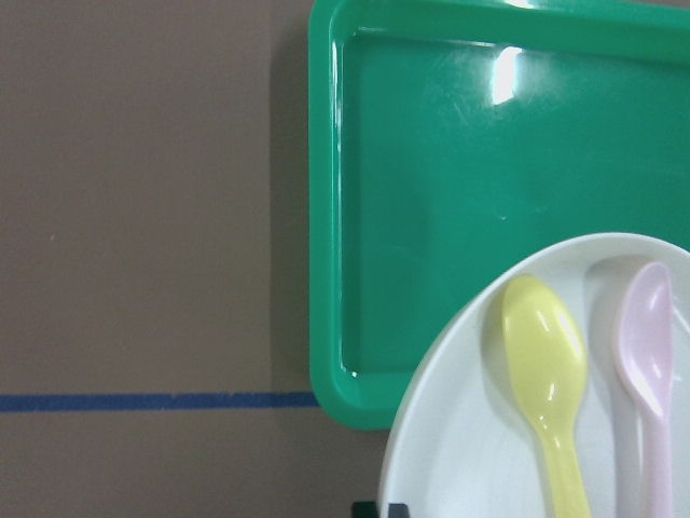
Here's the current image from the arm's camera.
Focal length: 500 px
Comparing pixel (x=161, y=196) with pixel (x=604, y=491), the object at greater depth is pixel (x=161, y=196).
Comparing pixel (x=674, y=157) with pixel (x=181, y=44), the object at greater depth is pixel (x=674, y=157).
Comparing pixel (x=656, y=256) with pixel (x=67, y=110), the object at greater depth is pixel (x=67, y=110).
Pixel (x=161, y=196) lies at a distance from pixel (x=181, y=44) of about 0.09 m.
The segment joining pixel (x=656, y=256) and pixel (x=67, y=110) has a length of 0.31 m.
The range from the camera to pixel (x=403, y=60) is 0.33 m.
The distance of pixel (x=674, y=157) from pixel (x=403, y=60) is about 0.21 m.
